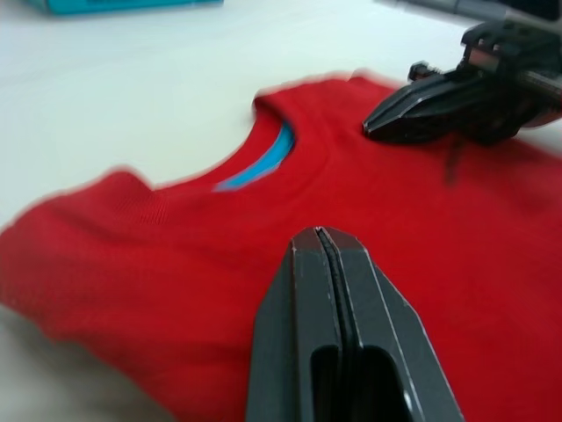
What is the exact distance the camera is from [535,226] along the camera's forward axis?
0.148m

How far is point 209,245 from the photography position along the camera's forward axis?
110mm

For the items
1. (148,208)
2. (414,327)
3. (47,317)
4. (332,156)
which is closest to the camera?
(414,327)

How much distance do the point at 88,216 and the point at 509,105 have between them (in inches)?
8.69

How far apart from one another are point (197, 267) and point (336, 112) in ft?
0.437

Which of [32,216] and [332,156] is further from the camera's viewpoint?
[332,156]

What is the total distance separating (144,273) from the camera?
95 mm

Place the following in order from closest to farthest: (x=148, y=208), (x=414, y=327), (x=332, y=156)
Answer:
(x=414, y=327) < (x=148, y=208) < (x=332, y=156)

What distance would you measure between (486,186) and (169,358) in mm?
160

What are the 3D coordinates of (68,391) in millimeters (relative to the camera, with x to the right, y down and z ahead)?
(-48, 42, 78)

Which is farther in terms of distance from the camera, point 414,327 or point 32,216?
point 32,216

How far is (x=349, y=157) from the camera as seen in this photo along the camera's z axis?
16.6cm

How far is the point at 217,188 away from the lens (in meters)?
0.136

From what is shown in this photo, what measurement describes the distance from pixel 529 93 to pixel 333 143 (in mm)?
116

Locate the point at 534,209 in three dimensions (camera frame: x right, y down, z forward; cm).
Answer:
(11.7, 0.0, 15.6)

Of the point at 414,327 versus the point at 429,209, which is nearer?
the point at 414,327

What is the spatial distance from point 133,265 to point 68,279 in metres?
0.016

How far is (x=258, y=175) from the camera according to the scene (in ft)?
0.493

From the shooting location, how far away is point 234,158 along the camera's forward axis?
16.7 cm

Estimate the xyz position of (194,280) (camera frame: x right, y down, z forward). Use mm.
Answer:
(-24, 20, 97)

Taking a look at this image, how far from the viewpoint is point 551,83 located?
0.179m

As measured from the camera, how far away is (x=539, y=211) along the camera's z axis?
156 millimetres

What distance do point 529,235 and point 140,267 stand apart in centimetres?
15.2
